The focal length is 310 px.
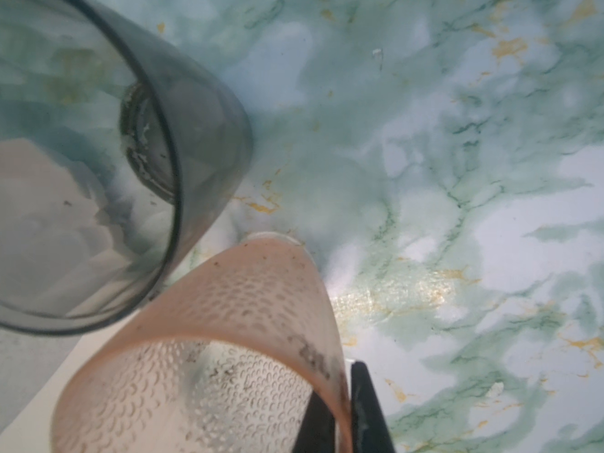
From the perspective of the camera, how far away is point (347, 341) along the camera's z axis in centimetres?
16.3

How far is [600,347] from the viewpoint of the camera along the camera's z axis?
0.470 feet

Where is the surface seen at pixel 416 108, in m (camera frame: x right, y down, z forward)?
(0.049, -0.047, 0.122)

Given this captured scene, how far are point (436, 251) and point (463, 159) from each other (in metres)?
0.042

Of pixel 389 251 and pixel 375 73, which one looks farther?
pixel 389 251

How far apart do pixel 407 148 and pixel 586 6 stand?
8.2 centimetres

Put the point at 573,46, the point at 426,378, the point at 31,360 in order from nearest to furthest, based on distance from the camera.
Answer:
1. the point at 573,46
2. the point at 31,360
3. the point at 426,378

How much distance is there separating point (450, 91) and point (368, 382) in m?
0.107

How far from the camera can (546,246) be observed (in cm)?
13.2

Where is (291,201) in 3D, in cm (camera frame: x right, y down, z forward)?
(-0.4, -1.1, 14.4)

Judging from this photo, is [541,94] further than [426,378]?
No

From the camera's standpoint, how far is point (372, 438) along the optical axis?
0.218ft

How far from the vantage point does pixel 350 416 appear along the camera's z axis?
0.075 m

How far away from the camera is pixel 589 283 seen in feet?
0.439

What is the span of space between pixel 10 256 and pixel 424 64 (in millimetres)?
147

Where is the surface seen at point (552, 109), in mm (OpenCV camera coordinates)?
(104, -46, 114)

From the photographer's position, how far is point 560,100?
0.368 feet

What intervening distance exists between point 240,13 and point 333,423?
0.445ft

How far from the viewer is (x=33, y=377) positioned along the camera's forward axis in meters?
0.130

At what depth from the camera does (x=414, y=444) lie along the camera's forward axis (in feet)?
0.587

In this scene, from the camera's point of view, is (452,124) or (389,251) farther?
(389,251)

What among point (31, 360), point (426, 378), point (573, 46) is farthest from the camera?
point (426, 378)

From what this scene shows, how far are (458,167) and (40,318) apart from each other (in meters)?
0.146
